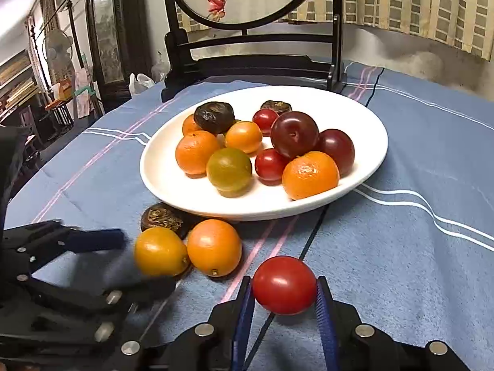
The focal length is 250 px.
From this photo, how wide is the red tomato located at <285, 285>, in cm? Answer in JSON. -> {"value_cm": 3.0}
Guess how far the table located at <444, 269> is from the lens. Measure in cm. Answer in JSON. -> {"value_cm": 15.4}
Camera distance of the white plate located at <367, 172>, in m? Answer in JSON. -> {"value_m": 0.176}
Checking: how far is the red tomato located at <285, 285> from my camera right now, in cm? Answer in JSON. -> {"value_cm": 10.7}
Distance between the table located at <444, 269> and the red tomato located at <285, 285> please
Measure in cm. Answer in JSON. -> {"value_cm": 12.8}
